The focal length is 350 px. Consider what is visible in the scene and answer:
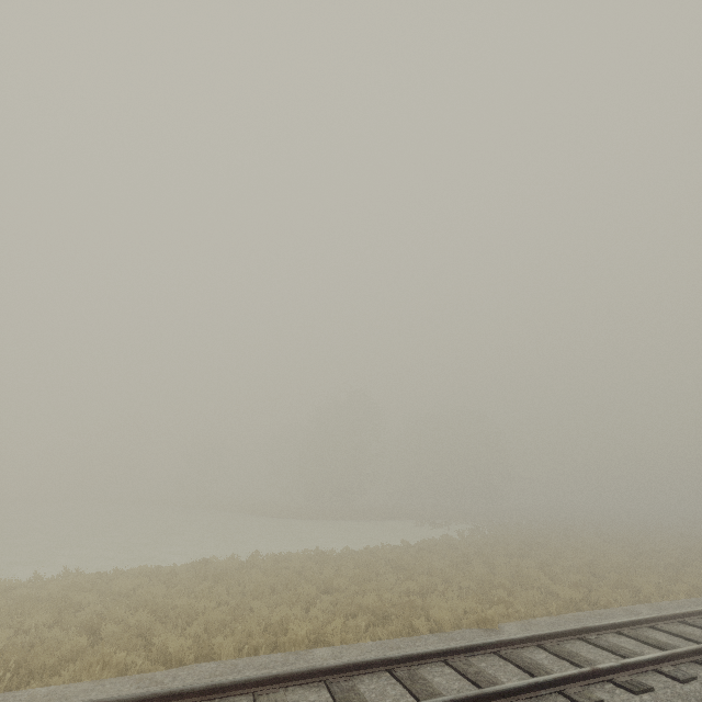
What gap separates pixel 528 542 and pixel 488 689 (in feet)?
74.6

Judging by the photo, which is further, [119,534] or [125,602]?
[119,534]

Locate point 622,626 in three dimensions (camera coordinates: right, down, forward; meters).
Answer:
(6.66, 6.77, 8.62)

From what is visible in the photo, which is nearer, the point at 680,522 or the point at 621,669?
the point at 621,669

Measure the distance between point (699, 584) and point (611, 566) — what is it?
3.07 meters

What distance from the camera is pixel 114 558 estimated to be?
20.5 m

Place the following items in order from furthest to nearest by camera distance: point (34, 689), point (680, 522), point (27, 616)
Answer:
point (680, 522)
point (27, 616)
point (34, 689)

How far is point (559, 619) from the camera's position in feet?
32.2

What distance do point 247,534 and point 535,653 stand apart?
2844cm

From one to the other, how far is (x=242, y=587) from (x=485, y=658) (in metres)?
9.01

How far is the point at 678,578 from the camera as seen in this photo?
14.6 m

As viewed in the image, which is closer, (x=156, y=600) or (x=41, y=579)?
(x=156, y=600)

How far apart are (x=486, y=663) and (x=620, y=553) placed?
20.0 metres

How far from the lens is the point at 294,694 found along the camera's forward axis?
577cm

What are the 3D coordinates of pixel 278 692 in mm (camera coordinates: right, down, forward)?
(-1187, 5559, 5711)

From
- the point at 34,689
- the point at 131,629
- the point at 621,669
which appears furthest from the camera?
the point at 131,629

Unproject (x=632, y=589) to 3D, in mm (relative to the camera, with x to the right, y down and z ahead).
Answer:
(10827, 9181, 13508)

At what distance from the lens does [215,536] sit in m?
29.5

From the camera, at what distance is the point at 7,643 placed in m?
8.15

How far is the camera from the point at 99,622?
8.94m

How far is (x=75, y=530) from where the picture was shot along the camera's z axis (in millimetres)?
32219
